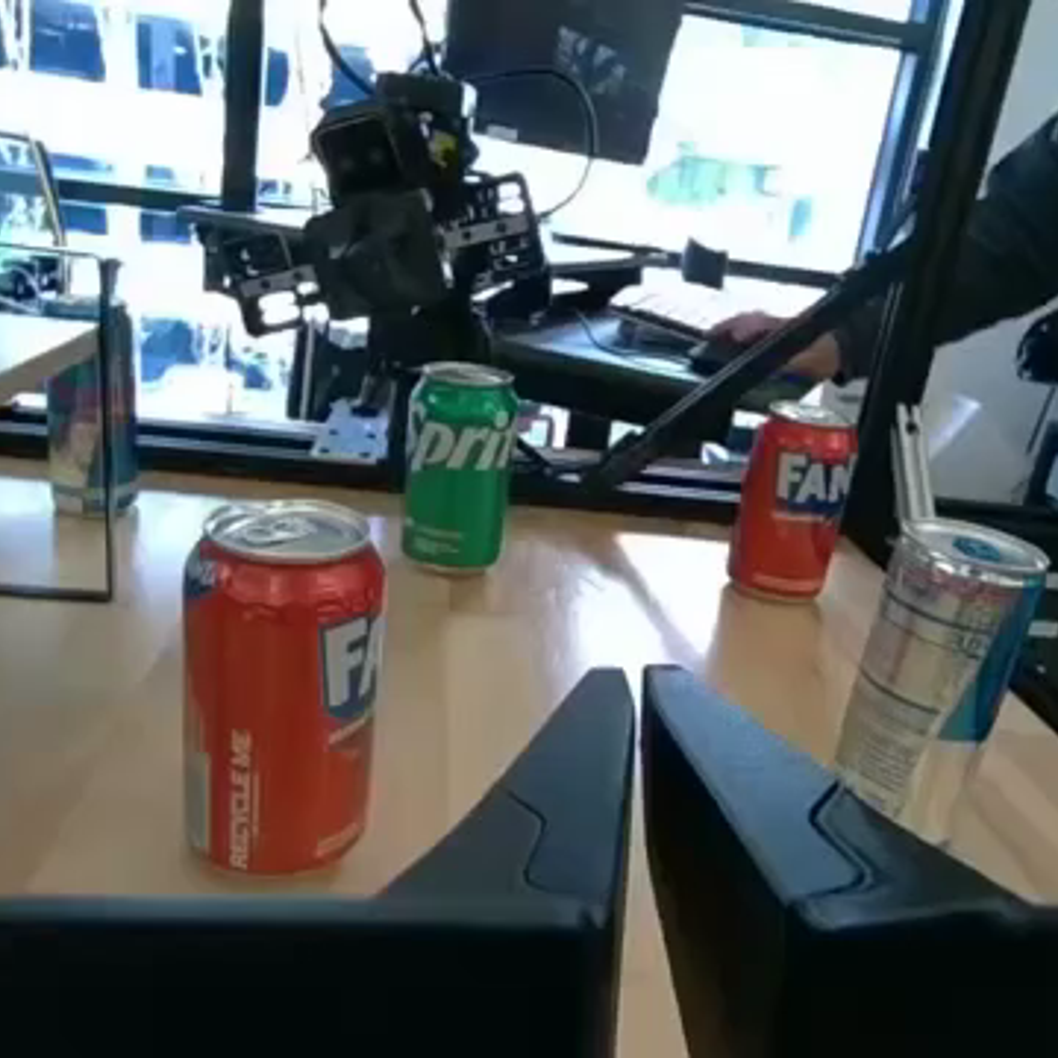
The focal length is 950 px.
Left or right: which way does the slim can at <962, 586> travel to reach the red can at <283, 574> in this shot?
Answer:
left
What horizontal direction, left or right, takes the slim can at <962, 586> to the green can at <459, 442> in this picture?
Answer:
left
Does the red can at <283, 574> span less than 3 centimetres in width? (yes/no)
Answer:
No.
